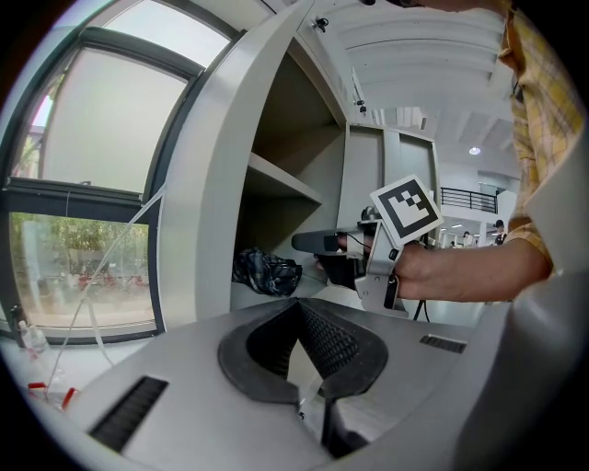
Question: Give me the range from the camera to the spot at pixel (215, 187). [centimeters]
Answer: Roughly 8.8 cm.

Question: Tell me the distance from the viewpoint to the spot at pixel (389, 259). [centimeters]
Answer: Roughly 11.8 cm.

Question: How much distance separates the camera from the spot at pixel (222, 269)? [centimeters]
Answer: Roughly 10.1 cm.

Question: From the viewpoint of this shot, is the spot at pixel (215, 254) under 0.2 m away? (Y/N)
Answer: Y.

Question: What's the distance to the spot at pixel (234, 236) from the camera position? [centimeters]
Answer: Roughly 10.7 cm.

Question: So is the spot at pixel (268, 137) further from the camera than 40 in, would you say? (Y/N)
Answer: N.

